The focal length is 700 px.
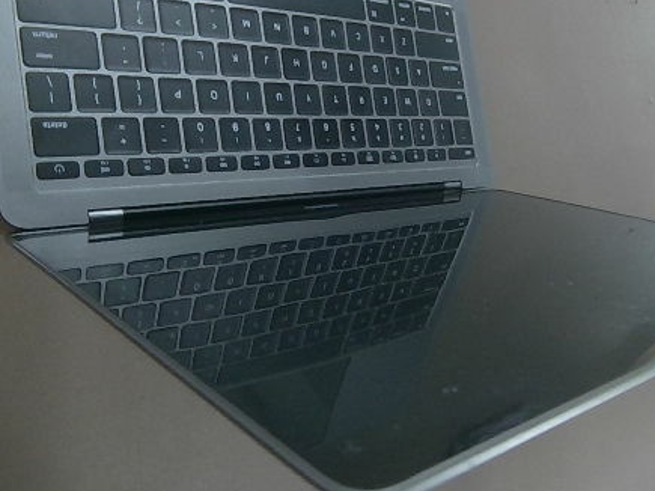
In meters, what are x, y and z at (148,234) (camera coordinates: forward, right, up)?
(0.290, -0.074, 0.005)

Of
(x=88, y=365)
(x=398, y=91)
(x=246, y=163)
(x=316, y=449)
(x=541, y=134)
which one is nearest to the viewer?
(x=316, y=449)

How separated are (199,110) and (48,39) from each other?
0.07m

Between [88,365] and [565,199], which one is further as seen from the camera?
[565,199]

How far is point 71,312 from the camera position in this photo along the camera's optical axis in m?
0.29

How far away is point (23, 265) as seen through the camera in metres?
0.28

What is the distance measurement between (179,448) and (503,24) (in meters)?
0.36

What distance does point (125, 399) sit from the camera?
0.30 meters

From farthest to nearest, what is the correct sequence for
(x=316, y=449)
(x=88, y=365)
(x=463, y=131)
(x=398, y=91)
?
(x=463, y=131) → (x=398, y=91) → (x=88, y=365) → (x=316, y=449)

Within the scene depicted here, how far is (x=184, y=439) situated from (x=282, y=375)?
0.563 feet

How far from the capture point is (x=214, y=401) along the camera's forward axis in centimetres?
15.2

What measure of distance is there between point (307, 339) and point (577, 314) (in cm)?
8.6

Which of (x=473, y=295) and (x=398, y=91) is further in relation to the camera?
(x=398, y=91)

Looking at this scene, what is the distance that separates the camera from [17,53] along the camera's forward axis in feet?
0.91

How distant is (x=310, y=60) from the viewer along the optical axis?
0.37 meters

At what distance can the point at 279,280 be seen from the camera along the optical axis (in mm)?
236

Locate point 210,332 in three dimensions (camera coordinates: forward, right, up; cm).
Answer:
(18.9, -3.1, -2.3)

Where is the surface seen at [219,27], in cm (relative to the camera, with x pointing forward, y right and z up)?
(33.7, -5.3, 10.6)

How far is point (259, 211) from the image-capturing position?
34.0cm

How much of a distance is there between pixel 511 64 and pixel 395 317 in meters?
0.35

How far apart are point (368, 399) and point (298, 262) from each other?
11.0 centimetres

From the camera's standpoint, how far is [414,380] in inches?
6.55

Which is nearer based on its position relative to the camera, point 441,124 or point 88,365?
point 88,365
